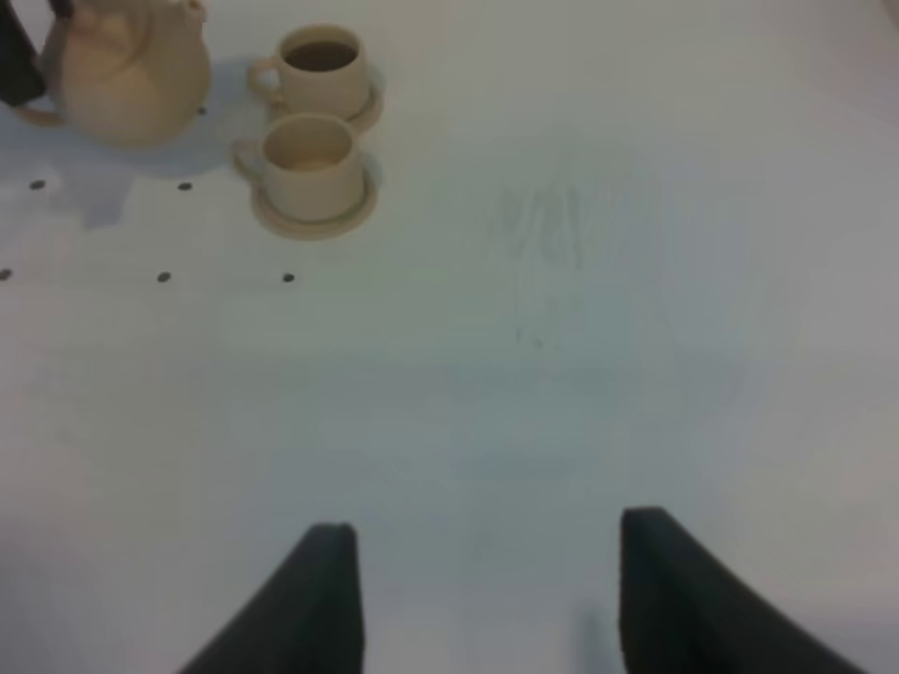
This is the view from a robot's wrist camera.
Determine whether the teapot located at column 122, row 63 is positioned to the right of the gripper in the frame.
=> No
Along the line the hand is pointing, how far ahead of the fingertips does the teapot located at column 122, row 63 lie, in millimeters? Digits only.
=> 389
